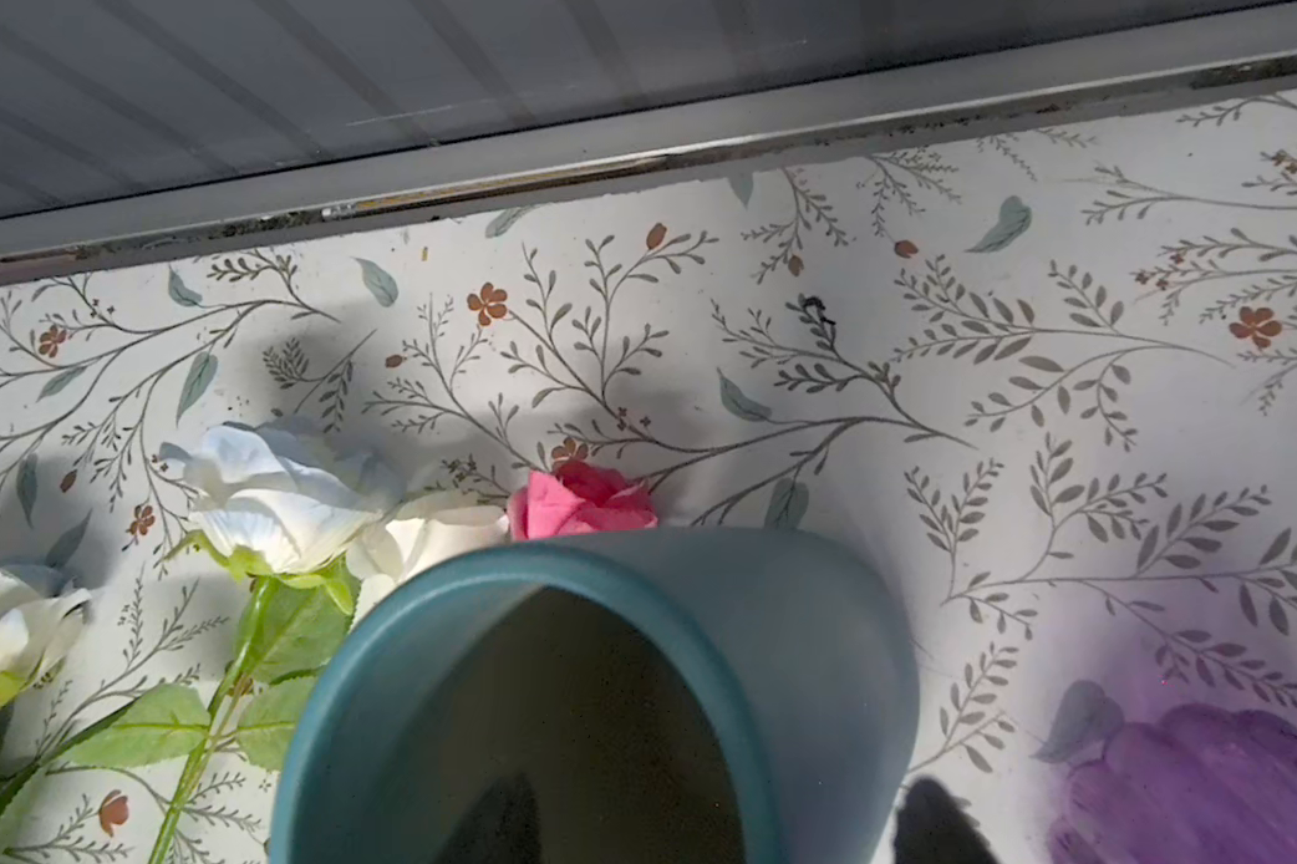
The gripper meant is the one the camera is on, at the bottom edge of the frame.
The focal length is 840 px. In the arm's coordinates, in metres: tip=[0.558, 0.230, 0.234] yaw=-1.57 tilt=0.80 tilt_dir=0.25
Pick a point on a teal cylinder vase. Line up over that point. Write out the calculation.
Teal cylinder vase: pixel (747, 700)
Where the gripper would land: (716, 816)
Offset right in the image ≈ 0.004 m
Offset up in the image ≈ 0.012 m
Image right, in the arm's axes = (cos(yaw), sin(yaw)) = (cos(-1.57), sin(-1.57)) = (0.001, -1.000)
Image up, in the arm's axes = (-sin(yaw), cos(yaw)) = (1.000, 0.001)
Move = offset right · image right + offset up · image up = 0.004 · (0.001, -1.000) + 0.012 · (1.000, 0.001) = (0.012, -0.004) m
Goal = tip + move = (0.558, 0.230) + (0.012, -0.004) = (0.570, 0.226) m
Distance to move = √(0.012² + (-0.004)²) = 0.013 m
Already lined up (within 0.02 m)? 0.013 < 0.02, so yes
